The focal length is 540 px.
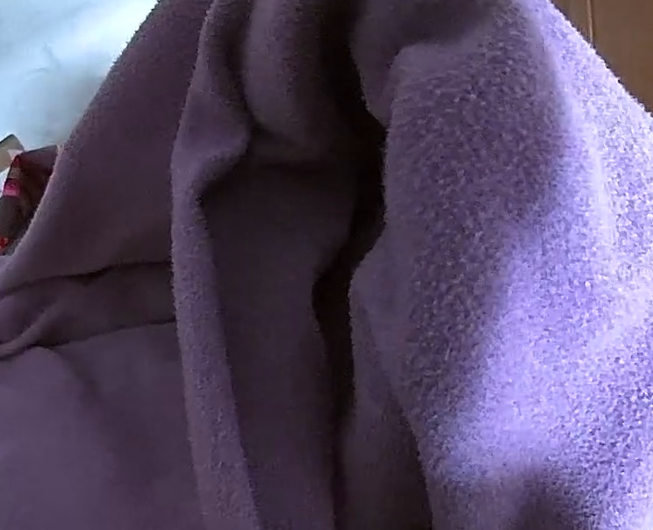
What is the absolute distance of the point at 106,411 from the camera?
0.174 meters

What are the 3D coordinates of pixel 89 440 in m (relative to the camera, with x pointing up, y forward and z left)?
(-0.055, 0.163, 0.080)

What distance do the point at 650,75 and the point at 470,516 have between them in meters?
1.341

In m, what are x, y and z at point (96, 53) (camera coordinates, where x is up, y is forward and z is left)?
(0.613, 1.312, 0.601)

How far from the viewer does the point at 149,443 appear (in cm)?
16.0

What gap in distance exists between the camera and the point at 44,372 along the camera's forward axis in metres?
0.195

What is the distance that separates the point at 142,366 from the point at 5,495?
2.74 inches

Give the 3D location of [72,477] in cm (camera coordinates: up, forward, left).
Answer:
(-6.4, 15.0, 8.2)

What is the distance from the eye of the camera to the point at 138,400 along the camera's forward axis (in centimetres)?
17.6

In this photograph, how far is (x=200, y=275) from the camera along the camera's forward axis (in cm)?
9.0

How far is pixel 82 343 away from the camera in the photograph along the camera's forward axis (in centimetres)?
20.9

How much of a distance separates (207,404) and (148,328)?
0.137 meters

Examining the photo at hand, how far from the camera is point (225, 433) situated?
0.271ft

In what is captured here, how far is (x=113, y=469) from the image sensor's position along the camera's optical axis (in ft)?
0.500

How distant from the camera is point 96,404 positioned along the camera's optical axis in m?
0.178

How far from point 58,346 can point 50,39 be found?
1390 mm
